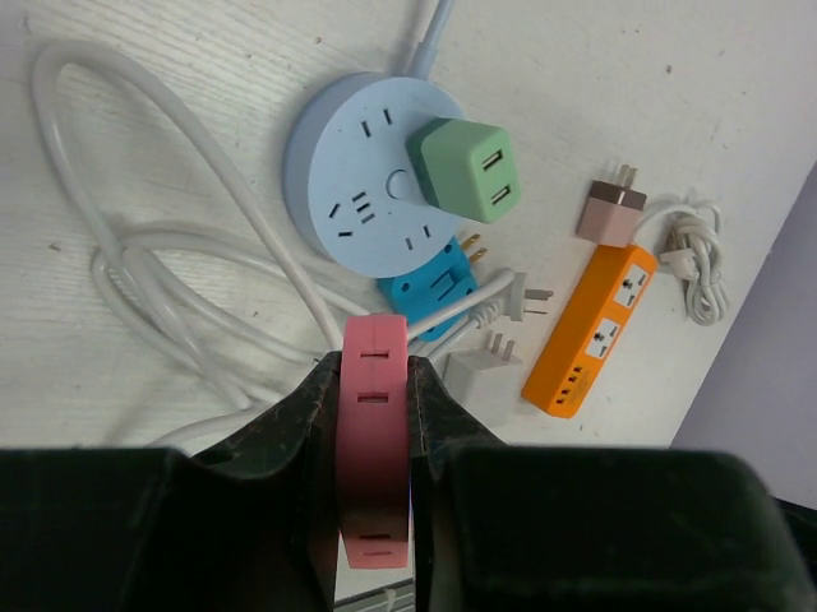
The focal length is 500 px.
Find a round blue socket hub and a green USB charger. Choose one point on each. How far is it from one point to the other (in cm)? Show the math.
Round blue socket hub: pixel (345, 179), depth ≈ 23.5 cm
Green USB charger: pixel (466, 166), depth ≈ 21.8 cm
Gap across the image ≈ 5.5 cm
Depth gap = 23.5 - 21.8 = 1.7 cm
Total distance = √(gap across the image² + depth gap²) = √(5.5² + 1.7²) = 5.8 cm
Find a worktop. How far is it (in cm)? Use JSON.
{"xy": [192, 51], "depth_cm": 20.5}
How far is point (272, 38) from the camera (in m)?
0.220
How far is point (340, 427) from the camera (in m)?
0.090
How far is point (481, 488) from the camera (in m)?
0.033
